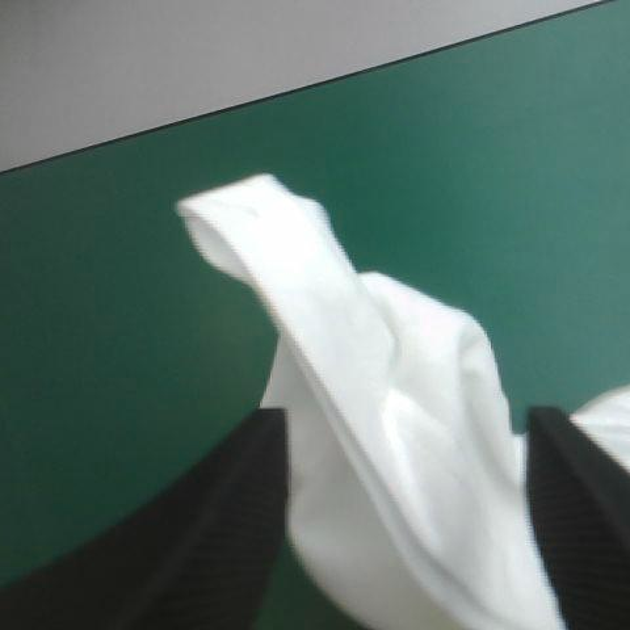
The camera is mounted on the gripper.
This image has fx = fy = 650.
Question: Ignoring left-right and up-down, how far ahead of the fingers along the gripper's pointing direction is the white cloth seen at (x=414, y=377)? Tell me briefly.
Answer: 9.5 cm more.

Question: How far across, left or right, is the white cloth seen at (x=414, y=377) from the jaws? Tell me briefly.
Answer: 0.3 cm to the right, roughly.

